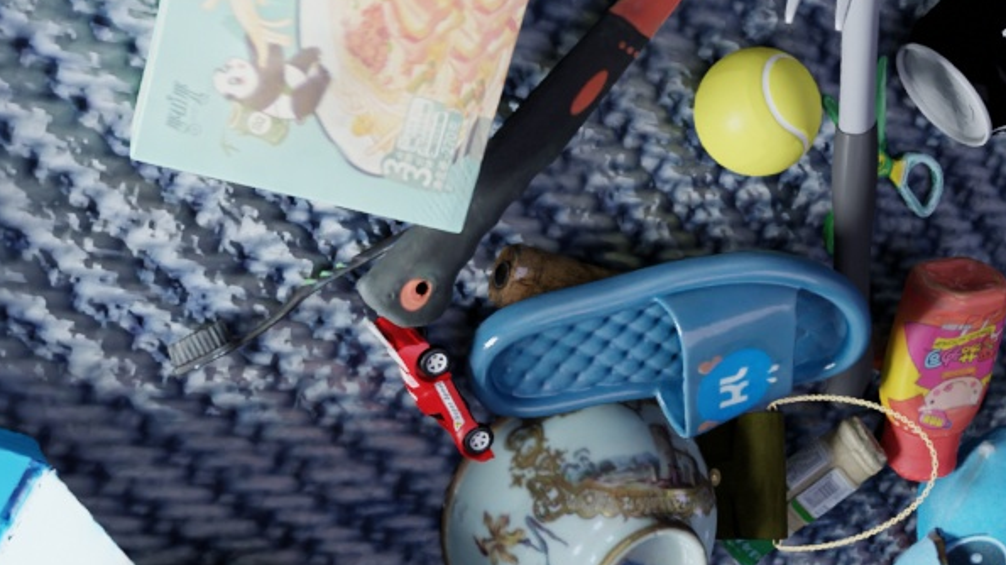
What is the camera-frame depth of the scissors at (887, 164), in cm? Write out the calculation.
Edges: (885, 58), (832, 255)
Physical span parallel to the image plane ≈ 11.7 cm
Span in the image = √((885 - 832)² + (255 - 58)²) = 204 px
Focal length ≈ 1550 px
Depth = focal length · physical span / span in the image = 1550 · 11.7 / 204 = 88.9 cm
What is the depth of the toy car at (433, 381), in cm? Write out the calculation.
Edges: (385, 318), (468, 458)
Physical span parallel to the image plane ≈ 8.2 cm
Span in the image = √((468 - 385)² + (458 - 318)²) = 163 px
Depth = focal length · physical span / span in the image = 1550 · 8.2 / 163 = 78.0 cm
